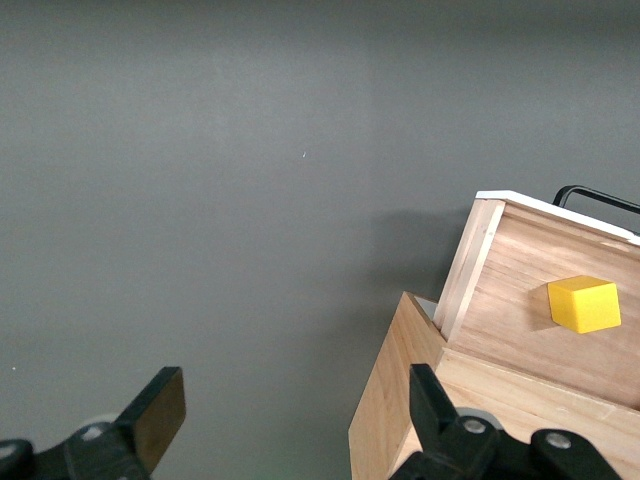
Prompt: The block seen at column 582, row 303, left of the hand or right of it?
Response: Right

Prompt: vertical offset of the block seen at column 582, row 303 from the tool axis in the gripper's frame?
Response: Down: 0.026 m

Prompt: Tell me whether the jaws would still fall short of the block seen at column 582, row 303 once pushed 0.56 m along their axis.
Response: No

